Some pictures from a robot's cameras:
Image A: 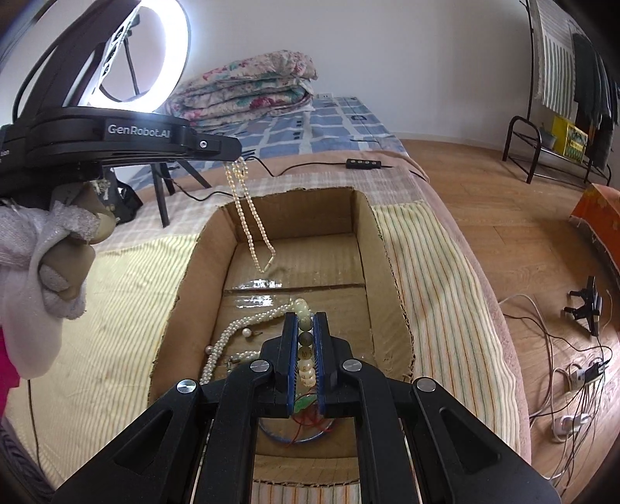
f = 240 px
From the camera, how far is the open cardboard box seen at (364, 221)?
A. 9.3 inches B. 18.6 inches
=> A.
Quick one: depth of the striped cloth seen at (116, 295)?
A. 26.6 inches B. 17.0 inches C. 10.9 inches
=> C.
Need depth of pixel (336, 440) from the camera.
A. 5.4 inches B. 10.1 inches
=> A.
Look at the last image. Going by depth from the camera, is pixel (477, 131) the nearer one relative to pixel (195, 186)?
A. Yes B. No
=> B.
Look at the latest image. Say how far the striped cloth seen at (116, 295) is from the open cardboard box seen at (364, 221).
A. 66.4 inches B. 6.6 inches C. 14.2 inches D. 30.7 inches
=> C.
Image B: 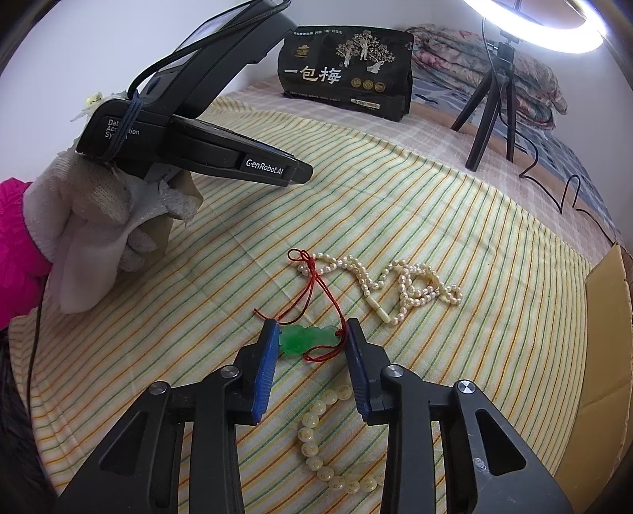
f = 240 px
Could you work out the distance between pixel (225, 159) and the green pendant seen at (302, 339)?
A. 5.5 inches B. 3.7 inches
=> B.
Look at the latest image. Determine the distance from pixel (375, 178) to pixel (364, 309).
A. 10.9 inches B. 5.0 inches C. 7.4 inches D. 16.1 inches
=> B.
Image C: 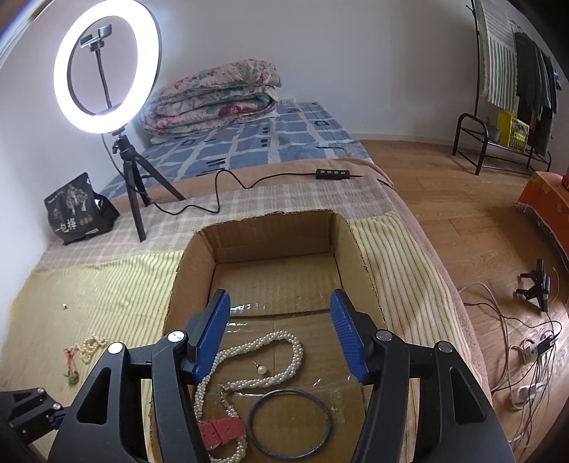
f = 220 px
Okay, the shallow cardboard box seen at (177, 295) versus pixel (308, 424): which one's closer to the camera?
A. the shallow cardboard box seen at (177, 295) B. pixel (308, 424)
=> B.
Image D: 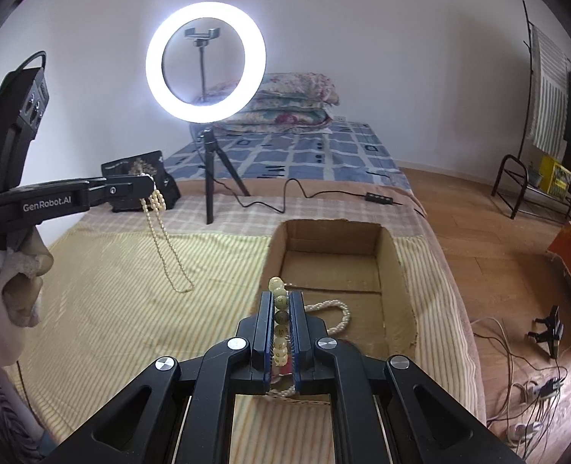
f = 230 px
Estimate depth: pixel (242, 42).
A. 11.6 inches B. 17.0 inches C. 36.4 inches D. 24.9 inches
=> A.
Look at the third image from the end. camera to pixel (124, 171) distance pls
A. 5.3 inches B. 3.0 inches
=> B.
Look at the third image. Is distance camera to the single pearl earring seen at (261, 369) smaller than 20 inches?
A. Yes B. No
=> A.
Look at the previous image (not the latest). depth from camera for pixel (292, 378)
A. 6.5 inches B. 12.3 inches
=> A.
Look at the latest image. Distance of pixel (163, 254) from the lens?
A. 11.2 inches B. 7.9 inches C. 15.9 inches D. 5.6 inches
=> C.
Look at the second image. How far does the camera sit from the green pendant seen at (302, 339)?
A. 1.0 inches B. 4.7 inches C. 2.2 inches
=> B.
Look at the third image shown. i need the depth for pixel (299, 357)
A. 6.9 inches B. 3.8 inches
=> A.
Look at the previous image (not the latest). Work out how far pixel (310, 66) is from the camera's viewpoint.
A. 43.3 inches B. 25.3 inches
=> A.
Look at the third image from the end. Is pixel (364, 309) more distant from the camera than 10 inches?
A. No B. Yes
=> A.
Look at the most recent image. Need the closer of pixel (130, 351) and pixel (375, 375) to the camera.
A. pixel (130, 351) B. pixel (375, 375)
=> B.
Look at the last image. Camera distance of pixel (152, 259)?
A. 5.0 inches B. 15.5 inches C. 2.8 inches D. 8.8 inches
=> B.
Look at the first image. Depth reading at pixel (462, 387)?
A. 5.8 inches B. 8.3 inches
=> A.
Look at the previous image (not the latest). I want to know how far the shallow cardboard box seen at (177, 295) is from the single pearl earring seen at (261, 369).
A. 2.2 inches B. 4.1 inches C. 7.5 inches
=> B.
